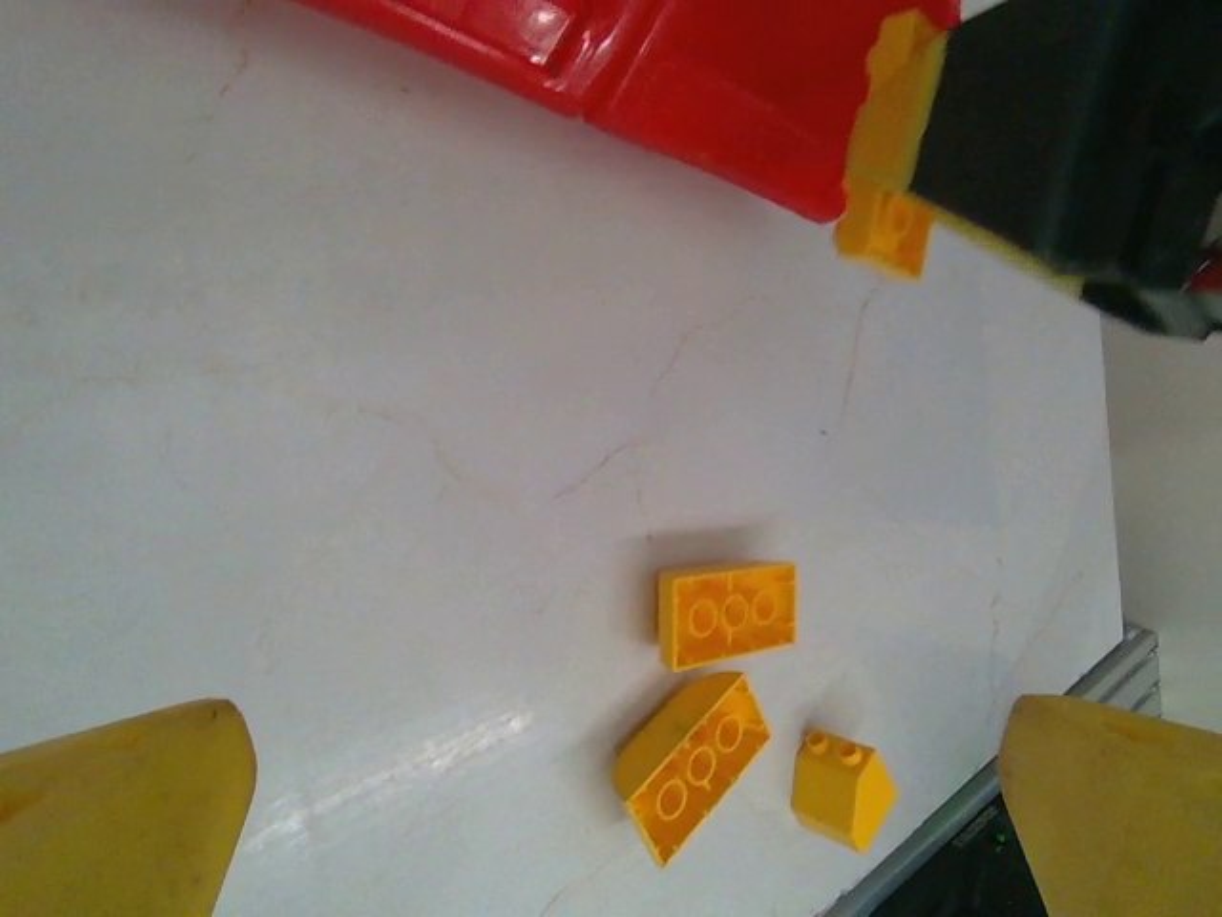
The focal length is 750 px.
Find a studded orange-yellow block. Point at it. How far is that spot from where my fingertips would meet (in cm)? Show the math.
Where the fingertips would meet: pixel (624, 737), depth ≈ 9.4 cm
Studded orange-yellow block: pixel (718, 612), depth ≈ 26.7 cm
Forward = object depth - fingertip depth = 26.7 - 9.4 = 17.3 cm
Right of the fingertips ≈ 3.6 cm
Down from the fingertips ≈ 2.0 cm
Straight-line distance = √(forward² + right² + down²) = √(17.3² + 3.6² + 2.0²) = 17.8 cm
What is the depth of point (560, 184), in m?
0.250
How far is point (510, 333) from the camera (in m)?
0.239
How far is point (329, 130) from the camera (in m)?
0.204
